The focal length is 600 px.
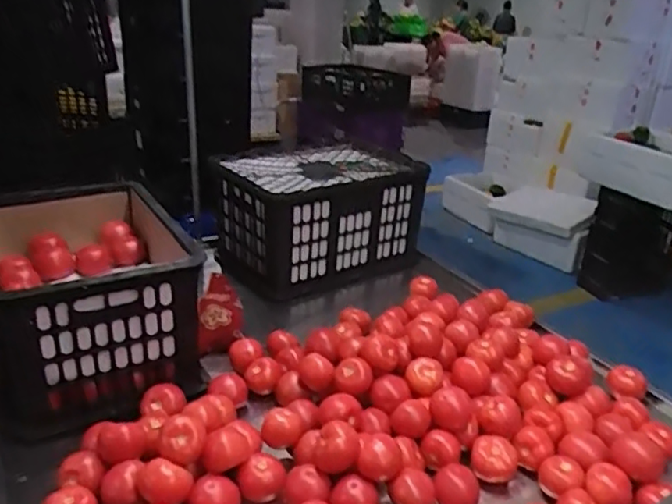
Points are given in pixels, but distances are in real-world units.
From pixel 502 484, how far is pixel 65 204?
3.140 ft

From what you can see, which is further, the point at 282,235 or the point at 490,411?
the point at 282,235

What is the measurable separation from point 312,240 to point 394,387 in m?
0.47

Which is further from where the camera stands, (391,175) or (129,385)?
(391,175)

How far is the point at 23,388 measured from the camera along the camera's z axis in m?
0.95

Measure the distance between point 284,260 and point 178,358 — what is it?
1.340 ft

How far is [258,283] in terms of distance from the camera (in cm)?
138.8

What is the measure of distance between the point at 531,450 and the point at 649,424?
219 millimetres

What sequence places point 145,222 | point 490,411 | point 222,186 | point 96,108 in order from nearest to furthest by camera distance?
point 490,411 < point 145,222 < point 222,186 < point 96,108

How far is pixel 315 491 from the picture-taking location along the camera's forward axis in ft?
2.72

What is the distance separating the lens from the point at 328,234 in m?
1.39

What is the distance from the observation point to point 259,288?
4.595 ft

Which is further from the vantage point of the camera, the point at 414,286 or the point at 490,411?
the point at 414,286

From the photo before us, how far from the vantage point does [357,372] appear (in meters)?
0.97

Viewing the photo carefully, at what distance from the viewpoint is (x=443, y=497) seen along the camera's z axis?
2.779 feet

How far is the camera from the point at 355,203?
1394 millimetres

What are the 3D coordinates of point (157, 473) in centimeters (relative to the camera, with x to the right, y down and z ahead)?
(-23.1, 28.5, 77.6)

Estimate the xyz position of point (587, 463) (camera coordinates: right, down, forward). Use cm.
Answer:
(37.5, 31.6, 89.8)

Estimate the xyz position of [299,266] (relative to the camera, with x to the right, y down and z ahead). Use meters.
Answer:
(-0.085, 0.033, 1.396)

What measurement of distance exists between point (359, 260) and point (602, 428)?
693mm

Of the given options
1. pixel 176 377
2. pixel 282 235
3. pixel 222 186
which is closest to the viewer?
pixel 176 377

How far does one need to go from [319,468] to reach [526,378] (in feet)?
1.40

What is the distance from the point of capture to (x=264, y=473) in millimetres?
841
